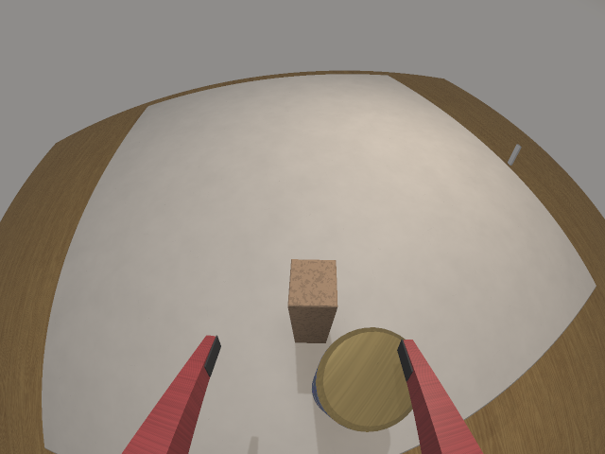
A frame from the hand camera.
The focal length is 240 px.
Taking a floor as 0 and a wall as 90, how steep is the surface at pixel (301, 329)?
~90 degrees
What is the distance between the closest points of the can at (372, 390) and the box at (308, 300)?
~2.0 centimetres
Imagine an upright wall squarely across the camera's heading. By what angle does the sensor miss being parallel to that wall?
~50 degrees
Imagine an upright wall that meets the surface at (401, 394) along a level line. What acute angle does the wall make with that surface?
~90 degrees
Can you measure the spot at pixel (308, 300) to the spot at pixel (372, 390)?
~7.2 centimetres
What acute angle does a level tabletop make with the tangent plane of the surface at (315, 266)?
~0 degrees
